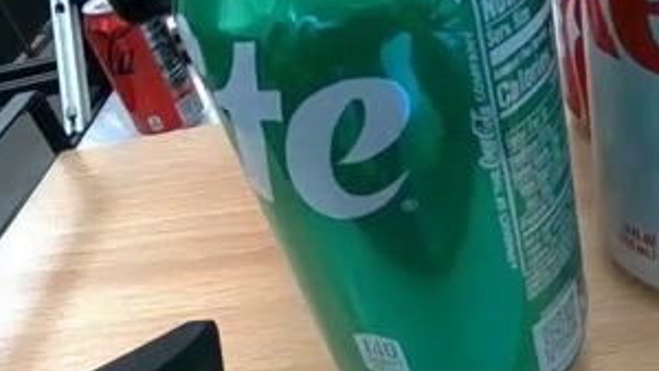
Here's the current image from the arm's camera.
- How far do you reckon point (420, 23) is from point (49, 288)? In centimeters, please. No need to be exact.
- 20 centimeters.
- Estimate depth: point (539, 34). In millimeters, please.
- 124 millimeters.
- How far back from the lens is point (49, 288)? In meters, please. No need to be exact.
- 0.26 meters.
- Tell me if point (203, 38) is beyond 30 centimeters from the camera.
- No.
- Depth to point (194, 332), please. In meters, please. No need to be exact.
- 0.10 meters.
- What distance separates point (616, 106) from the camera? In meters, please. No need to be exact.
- 0.16 meters.
